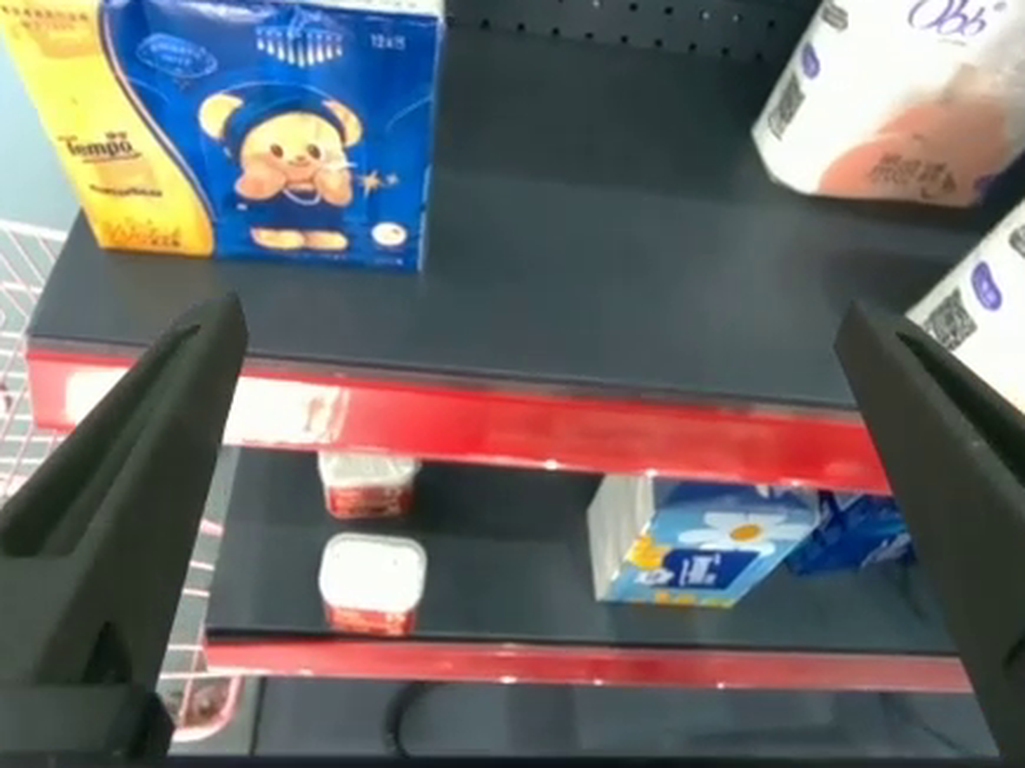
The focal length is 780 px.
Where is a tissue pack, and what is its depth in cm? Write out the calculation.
Position in the image: (225, 57)
Edges: (24, 78), (432, 114)
Apparent size = sqrt((432 - 24)^2 + (114 - 78)^2) = 410 px
Actual size: about 16.1 cm
Distance from the camera = focal length * actual size / apparent size = 780 * 16.1 / 410 = 30.6 cm
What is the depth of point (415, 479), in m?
0.79
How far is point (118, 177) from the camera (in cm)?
34.1
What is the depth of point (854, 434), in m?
0.39
